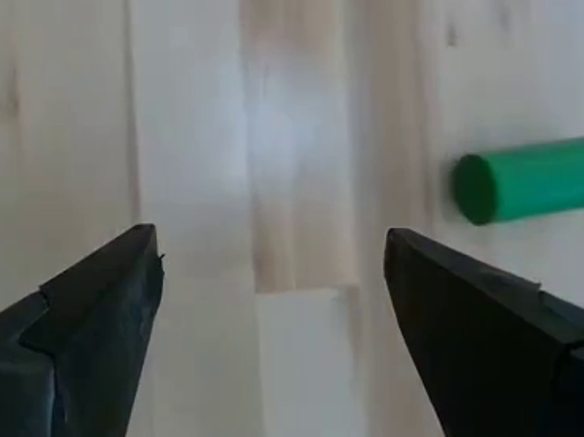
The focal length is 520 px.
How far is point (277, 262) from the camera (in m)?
0.207
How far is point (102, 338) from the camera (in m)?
0.074
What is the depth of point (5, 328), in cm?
6.4
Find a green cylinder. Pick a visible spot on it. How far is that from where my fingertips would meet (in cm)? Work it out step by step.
Where the fingertips would meet: pixel (278, 246), depth ≈ 10.9 cm
Green cylinder: pixel (573, 173), depth ≈ 19.8 cm
Forward = object depth - fingertip depth = 19.8 - 10.9 = 8.9 cm
Right of the fingertips ≈ 12.3 cm
Down from the fingertips ≈ -1.3 cm
Total distance = √(forward² + right² + down²) = √(8.9² + 12.3² + (-1.3)²) = 15.2 cm
